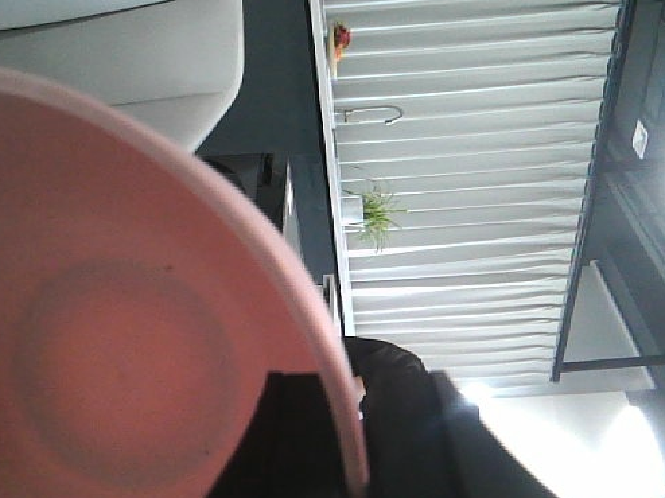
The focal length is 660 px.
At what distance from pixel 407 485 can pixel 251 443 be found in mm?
22

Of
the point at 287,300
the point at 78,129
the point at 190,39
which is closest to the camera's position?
the point at 287,300

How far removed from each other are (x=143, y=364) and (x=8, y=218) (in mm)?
43

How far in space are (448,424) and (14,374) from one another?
0.112 meters

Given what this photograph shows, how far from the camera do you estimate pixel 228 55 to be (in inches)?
41.15

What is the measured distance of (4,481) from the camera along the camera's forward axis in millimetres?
157

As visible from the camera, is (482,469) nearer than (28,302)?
Yes

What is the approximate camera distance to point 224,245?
13.4cm

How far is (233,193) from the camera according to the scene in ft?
0.352

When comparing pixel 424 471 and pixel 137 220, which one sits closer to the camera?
pixel 424 471

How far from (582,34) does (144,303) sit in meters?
3.733

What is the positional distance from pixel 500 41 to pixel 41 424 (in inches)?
140.30

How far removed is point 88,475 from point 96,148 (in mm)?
80

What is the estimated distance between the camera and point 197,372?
152mm

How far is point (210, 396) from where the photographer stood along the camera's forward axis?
152mm

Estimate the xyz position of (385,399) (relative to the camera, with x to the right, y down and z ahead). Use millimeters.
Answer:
(8, 23, 104)

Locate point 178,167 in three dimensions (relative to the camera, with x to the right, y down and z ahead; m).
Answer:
(-0.024, -0.013, 0.105)

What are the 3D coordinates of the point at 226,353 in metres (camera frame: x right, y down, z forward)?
(-0.024, 0.023, 0.148)

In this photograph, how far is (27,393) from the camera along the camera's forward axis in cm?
15.9

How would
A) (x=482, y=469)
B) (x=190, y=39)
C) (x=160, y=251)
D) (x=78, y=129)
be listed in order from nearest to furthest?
(x=482, y=469)
(x=78, y=129)
(x=160, y=251)
(x=190, y=39)

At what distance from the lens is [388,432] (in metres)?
0.094

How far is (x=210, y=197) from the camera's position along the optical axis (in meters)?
0.105

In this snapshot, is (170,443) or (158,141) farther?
(170,443)
